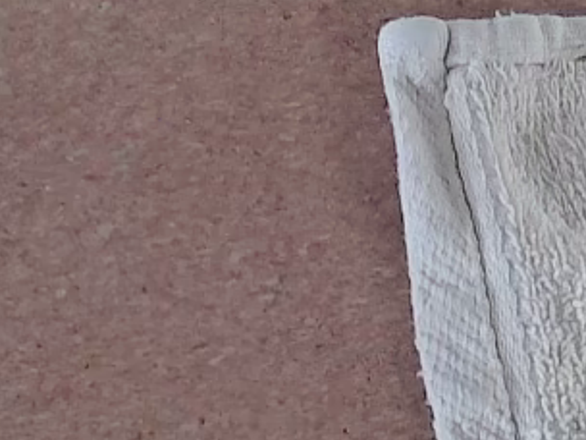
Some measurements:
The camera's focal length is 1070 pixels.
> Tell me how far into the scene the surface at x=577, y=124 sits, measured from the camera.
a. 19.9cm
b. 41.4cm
a
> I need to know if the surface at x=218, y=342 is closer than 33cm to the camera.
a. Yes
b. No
a
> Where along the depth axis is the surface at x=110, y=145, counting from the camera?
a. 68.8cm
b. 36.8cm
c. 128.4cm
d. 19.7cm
d
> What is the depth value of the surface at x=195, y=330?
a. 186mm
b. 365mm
a
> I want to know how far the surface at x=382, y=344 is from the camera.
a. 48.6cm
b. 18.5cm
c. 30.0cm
b
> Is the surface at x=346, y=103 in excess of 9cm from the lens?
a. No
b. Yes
b
